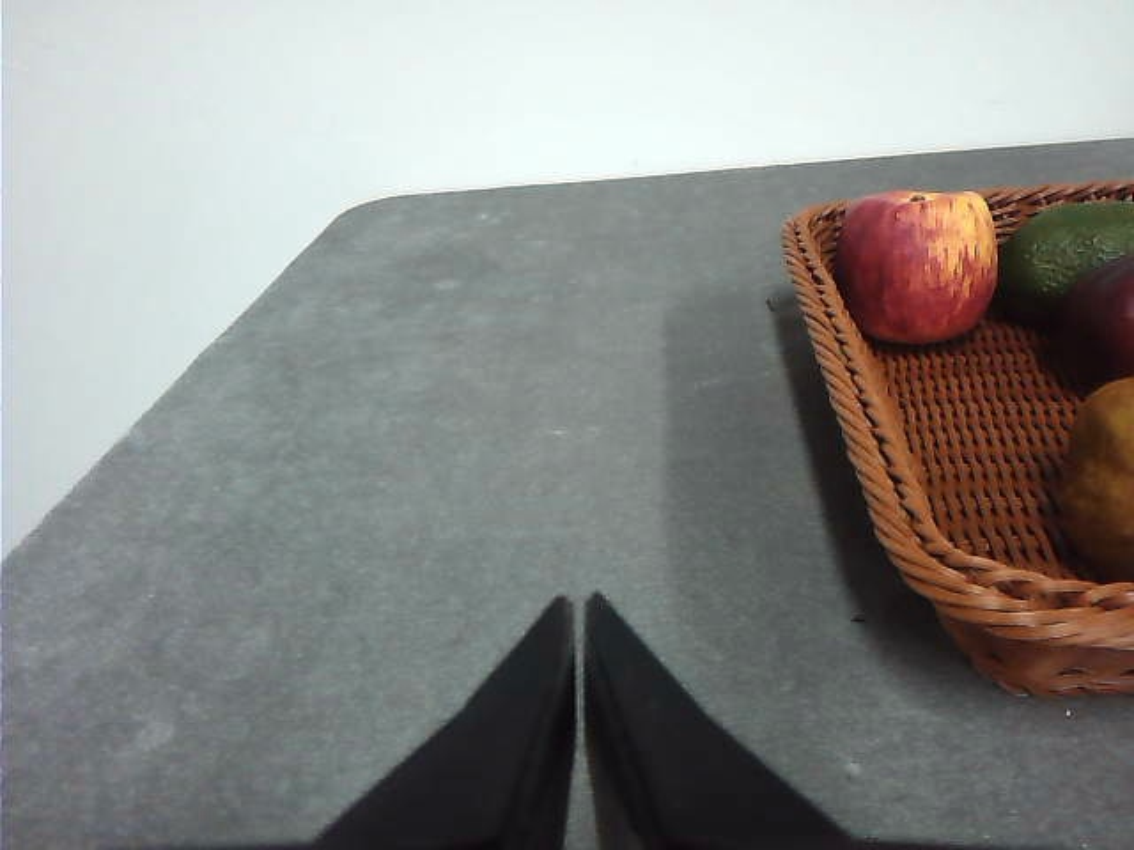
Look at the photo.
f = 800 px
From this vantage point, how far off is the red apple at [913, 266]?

The depth of the red apple at [913, 266] is 13.7 inches.

